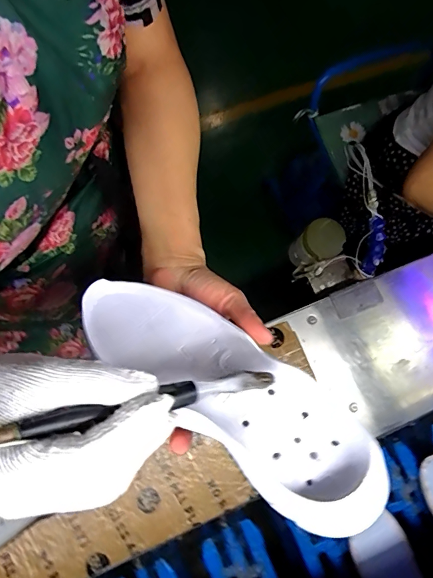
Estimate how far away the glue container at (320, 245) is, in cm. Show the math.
Endpoints: (288, 250), (345, 234)
Physical size ~ 11.0 cm
Size in the image = sqrt((345 - 288)**2 + (250 - 234)**2) = 59 px
Focal length ~ 400 px
Depth = focal length * physical size / size in the image = 400 * 11.0 / 59 = 74.6 cm
